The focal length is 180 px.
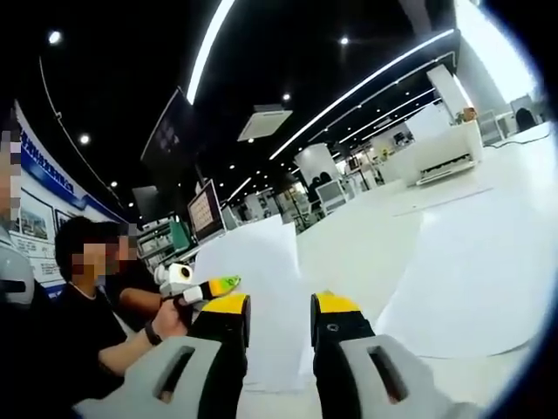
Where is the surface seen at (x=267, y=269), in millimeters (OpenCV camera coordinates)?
(-19, 87, 271)

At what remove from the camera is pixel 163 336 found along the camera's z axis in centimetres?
22.4

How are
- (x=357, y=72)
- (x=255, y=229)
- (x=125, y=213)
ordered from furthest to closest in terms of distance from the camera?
1. (x=125, y=213)
2. (x=357, y=72)
3. (x=255, y=229)

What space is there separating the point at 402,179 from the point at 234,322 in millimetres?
775

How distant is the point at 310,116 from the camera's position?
405.8cm

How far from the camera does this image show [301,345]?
169 mm

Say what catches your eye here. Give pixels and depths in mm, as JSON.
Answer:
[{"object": "white table", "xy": [366, 248], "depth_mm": 344}]

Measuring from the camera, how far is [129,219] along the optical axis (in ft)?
14.01

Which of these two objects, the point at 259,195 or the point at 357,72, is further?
the point at 259,195

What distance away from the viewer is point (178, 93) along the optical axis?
0.61 meters

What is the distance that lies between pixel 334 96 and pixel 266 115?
5.974ft

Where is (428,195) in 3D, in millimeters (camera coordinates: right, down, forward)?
(424, -46, 397)

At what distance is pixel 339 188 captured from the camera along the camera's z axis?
2.91 metres

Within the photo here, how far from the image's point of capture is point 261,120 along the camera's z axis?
3.05m

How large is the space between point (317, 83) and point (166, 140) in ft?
11.02

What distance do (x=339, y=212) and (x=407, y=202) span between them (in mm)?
411

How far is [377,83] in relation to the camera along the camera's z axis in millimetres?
3358

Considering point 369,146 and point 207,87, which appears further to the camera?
point 369,146
